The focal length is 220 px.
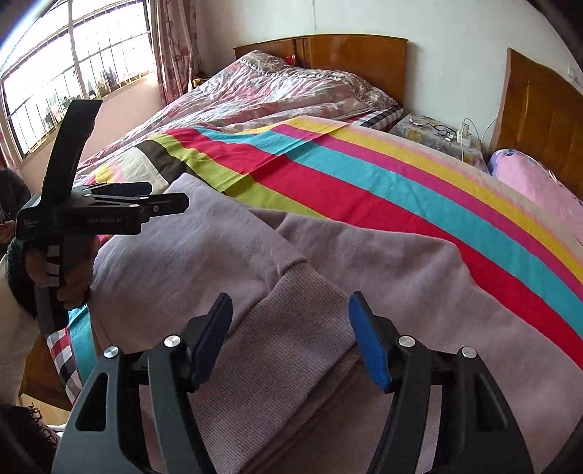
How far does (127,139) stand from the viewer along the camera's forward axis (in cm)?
104.5

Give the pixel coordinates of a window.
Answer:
[73,73]

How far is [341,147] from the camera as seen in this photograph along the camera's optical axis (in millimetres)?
327

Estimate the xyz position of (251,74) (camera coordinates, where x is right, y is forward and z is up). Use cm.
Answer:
(-29.2, 125.1, 117.8)

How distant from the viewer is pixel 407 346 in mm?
68

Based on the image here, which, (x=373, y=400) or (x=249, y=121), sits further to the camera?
(x=249, y=121)

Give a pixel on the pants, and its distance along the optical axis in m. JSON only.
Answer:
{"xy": [204, 255], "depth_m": 0.166}

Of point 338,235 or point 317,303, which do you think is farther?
point 338,235

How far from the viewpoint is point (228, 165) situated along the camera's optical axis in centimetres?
32.6

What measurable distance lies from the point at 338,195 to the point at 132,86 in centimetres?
237.3

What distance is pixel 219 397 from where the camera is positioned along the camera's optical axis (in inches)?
3.95

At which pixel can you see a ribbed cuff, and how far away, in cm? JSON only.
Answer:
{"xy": [288, 343], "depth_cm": 11.8}

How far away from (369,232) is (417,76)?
55.13 inches

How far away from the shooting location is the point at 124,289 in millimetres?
158

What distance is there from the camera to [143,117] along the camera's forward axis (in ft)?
5.19

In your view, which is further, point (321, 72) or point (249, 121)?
point (321, 72)

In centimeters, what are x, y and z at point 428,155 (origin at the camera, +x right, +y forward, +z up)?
(22.2, 30.2, 14.1)

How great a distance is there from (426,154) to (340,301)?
1.041 feet

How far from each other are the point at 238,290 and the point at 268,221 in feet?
0.26

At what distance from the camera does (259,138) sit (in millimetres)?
374
